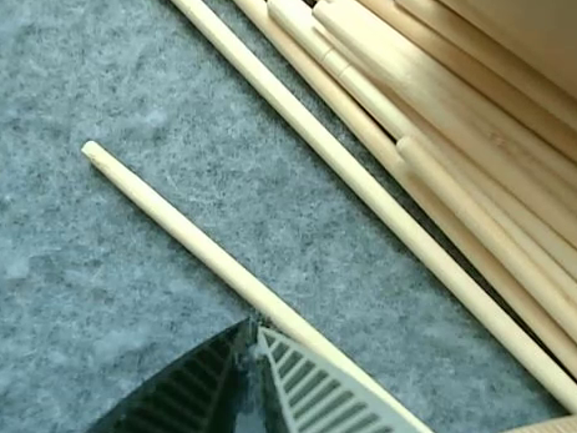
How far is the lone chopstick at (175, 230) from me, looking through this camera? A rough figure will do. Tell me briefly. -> Somewhere near 14 cm.
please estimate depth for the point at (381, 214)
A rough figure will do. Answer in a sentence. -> It's about 13 cm away.
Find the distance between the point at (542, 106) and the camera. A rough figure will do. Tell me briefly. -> Around 13 cm.
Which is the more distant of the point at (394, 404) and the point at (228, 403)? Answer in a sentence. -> The point at (394, 404) is deeper.
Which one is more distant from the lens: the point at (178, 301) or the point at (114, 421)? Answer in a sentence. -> The point at (178, 301) is further.
